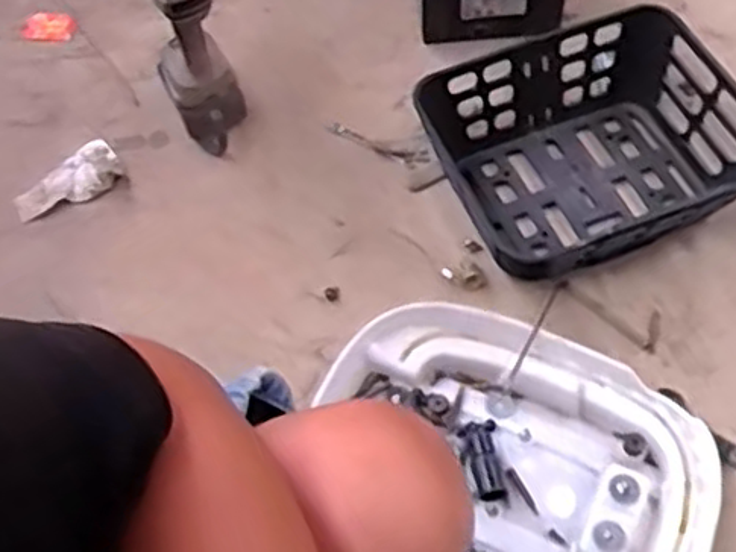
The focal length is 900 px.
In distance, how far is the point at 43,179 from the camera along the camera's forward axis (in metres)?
1.058

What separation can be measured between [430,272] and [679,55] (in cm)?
39.7

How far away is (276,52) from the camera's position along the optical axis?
1.186 meters

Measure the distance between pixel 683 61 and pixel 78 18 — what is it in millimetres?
781

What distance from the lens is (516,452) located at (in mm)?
868

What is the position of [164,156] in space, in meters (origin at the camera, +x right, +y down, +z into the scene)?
(-0.249, -0.146, 1.090)

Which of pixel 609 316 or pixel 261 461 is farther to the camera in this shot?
pixel 609 316

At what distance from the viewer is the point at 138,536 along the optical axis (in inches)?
13.29

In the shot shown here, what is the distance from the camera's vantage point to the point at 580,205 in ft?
3.417

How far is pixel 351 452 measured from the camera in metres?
0.407

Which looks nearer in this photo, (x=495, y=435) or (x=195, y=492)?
(x=195, y=492)

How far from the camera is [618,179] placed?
1.060m

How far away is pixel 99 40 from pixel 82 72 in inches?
2.10

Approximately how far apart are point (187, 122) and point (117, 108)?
111mm

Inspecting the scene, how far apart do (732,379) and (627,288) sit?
0.141 m

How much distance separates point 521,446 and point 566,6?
638 millimetres

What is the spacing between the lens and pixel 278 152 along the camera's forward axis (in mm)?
1098

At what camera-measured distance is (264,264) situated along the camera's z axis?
100.4cm

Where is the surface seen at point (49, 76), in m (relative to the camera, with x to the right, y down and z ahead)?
(-0.419, -0.262, 1.167)

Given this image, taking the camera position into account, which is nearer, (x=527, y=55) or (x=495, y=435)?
(x=495, y=435)

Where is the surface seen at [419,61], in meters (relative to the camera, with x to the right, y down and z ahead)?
(0.067, -0.282, 1.183)

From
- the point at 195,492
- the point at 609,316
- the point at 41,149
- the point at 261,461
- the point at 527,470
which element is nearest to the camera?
the point at 195,492

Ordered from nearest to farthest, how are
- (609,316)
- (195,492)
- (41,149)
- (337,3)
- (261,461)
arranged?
(195,492)
(261,461)
(609,316)
(41,149)
(337,3)
